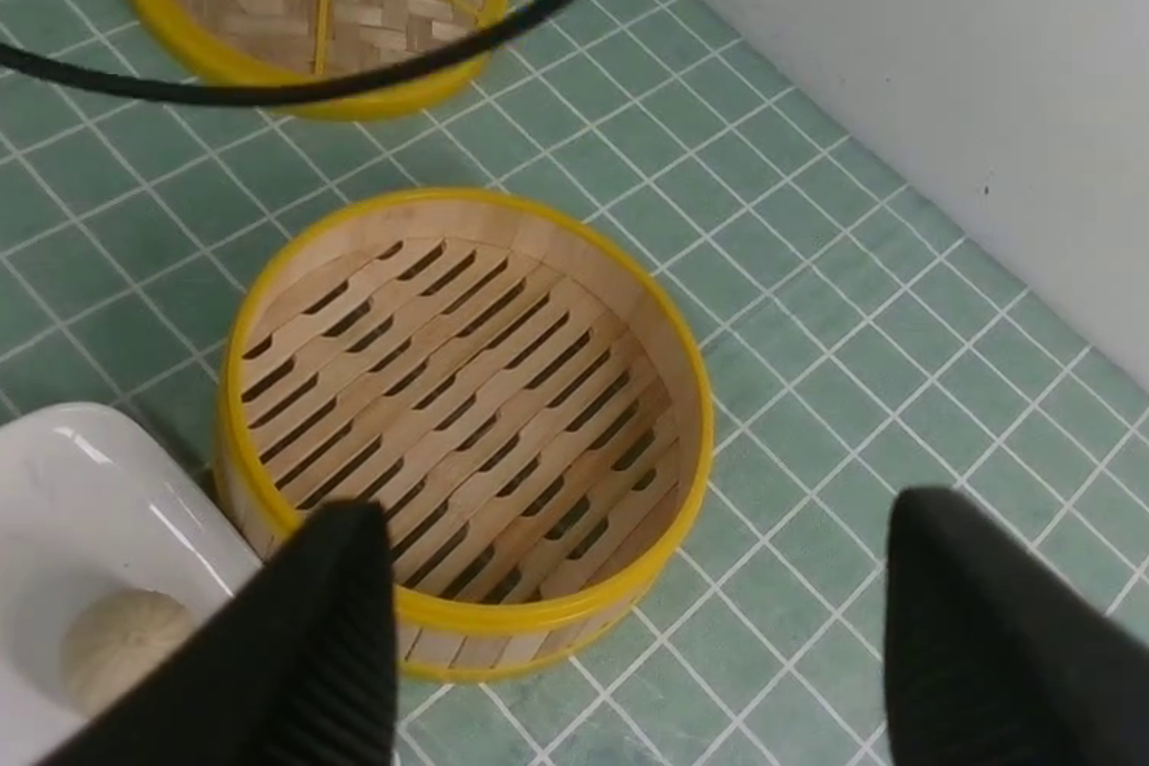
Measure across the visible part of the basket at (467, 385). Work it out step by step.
True size ≈ 22.2 cm
Edges: (268, 265), (657, 575)
Size in the image = √((657 - 268)² + (575 - 265)²) = 497 px
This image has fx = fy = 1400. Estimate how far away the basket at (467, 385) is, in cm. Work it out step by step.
Distance = focal length · true size / size in the image = 1400 · 22.2 / 497 = 62.5 cm
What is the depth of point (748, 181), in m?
0.861
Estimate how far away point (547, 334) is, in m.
0.702
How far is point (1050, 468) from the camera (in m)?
0.785
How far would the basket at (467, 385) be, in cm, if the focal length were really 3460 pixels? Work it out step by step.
Distance = focal length · true size / size in the image = 3460 · 22.2 / 497 = 154.6 cm
